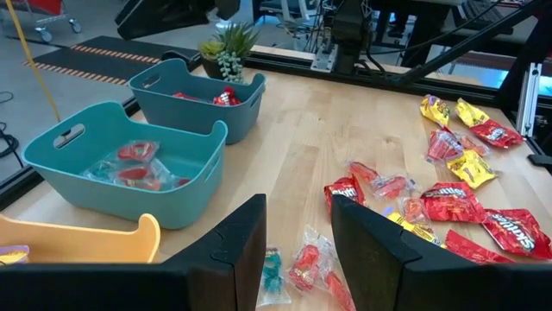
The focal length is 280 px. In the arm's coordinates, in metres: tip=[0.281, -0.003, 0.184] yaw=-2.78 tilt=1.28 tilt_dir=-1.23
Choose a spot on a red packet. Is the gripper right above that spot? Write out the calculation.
Red packet: at (512, 227)
Spot straight below the gripper: below the image
Gap right in the image: about 0.291 m
Gap up in the image: about 0.147 m
Image right, in the arm's axes = (cos(yaw), sin(yaw)) = (cos(-2.78), sin(-2.78)) = (-0.935, -0.354)
Image up, in the arm's axes = (-sin(yaw), cos(yaw)) = (0.354, -0.935)
Move = gap right * image right + gap up * image up = 0.291 * (-0.935, -0.354) + 0.147 * (0.354, -0.935) = (-0.220, -0.240) m
Goal = tip + move = (0.281, -0.003) + (-0.220, -0.240) = (0.061, -0.243) m
Distance to move = sqrt((-0.220)^2 + (-0.240)^2) = 0.326 m
Lined up (within 0.02 m)? 0.326 >= 0.02, so no
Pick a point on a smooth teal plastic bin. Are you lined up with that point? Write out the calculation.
Smooth teal plastic bin: at (191, 154)
Spot straight below the gripper: below the image
Gap right in the image: about -0.127 m
Gap up in the image: about 0.250 m
Image right, in the arm's axes = (cos(yaw), sin(yaw)) = (cos(-2.78), sin(-2.78)) = (-0.935, -0.354)
Image up, in the arm's axes = (-sin(yaw), cos(yaw)) = (0.354, -0.935)
Move = gap right * image right + gap up * image up = -0.127 * (-0.935, -0.354) + 0.250 * (0.354, -0.935) = (0.207, -0.189) m
Goal = tip + move = (0.281, -0.003) + (0.207, -0.189) = (0.488, -0.192) m
Distance to move = sqrt(0.207^2 + (-0.189)^2) = 0.280 m
Lined up (within 0.02 m)? 0.280 >= 0.02, so no
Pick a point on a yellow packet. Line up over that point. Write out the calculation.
Yellow packet: at (468, 165)
Spot straight below the gripper: below the image
Gap right in the image: about 0.291 m
Gap up in the image: about 0.257 m
Image right, in the arm's axes = (cos(yaw), sin(yaw)) = (cos(-2.78), sin(-2.78)) = (-0.935, -0.354)
Image up, in the arm's axes = (-sin(yaw), cos(yaw)) = (0.354, -0.935)
Move = gap right * image right + gap up * image up = 0.291 * (-0.935, -0.354) + 0.257 * (0.354, -0.935) = (-0.181, -0.343) m
Goal = tip + move = (0.281, -0.003) + (-0.181, -0.343) = (0.100, -0.346) m
Distance to move = sqrt((-0.181)^2 + (-0.343)^2) = 0.388 m
Lined up before the move (within 0.02 m)? 0.388 >= 0.02, so no
